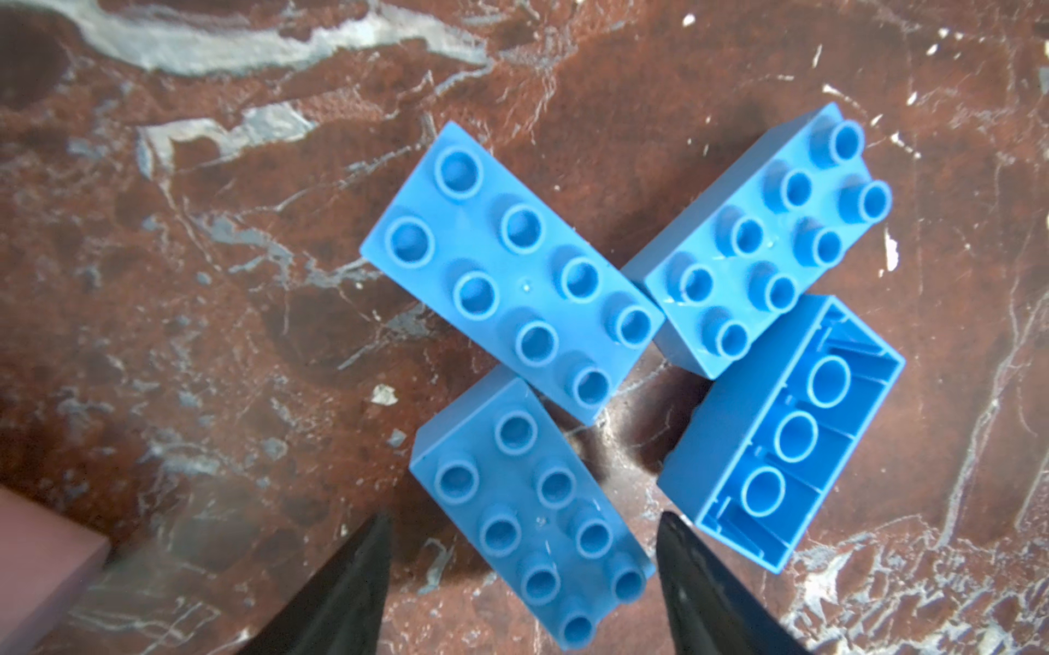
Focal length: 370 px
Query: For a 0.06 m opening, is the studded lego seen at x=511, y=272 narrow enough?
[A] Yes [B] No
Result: A
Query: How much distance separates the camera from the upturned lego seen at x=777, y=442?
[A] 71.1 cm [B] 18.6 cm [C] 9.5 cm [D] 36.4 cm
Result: C
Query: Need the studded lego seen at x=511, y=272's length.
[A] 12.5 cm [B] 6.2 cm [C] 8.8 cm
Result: B
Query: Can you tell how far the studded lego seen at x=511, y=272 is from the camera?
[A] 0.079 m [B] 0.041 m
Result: A
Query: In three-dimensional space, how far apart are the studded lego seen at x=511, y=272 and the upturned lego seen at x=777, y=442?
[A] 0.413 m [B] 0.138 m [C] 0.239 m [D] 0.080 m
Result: D
